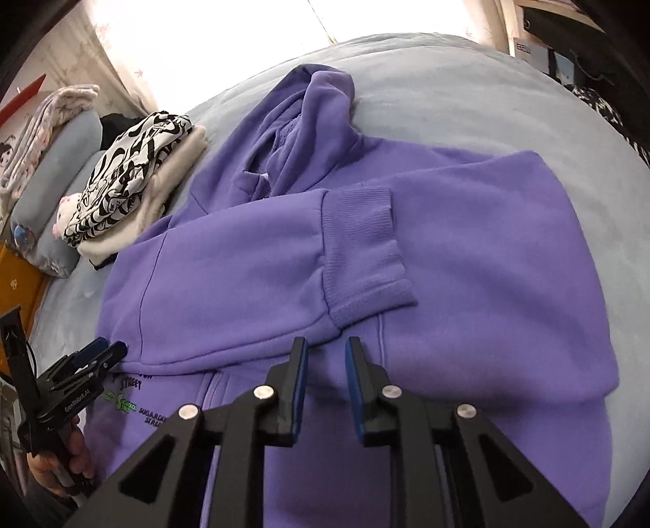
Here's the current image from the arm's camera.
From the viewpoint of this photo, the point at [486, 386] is 3.6 inches away.
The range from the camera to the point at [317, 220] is 6.4 inches.
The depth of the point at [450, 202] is 6.1 inches.
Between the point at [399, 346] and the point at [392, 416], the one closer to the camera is the point at [392, 416].
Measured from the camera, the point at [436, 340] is 4.5 inches away.
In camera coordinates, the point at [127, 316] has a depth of 8.1 inches.
